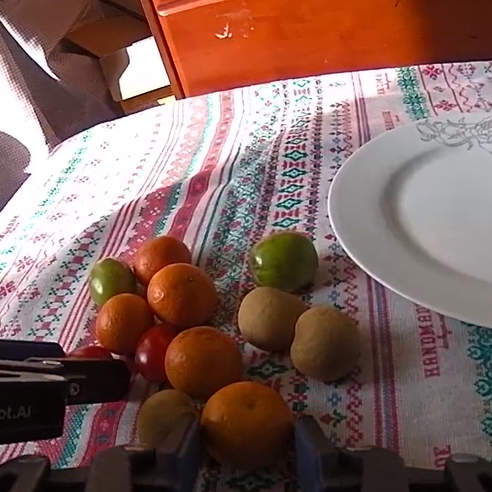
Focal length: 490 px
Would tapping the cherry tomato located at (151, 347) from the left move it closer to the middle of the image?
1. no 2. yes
2
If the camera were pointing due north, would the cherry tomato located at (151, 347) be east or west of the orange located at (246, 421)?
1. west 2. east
1
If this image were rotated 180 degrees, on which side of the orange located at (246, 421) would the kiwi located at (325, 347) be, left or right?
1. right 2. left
2
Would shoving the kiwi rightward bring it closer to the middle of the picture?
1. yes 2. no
2
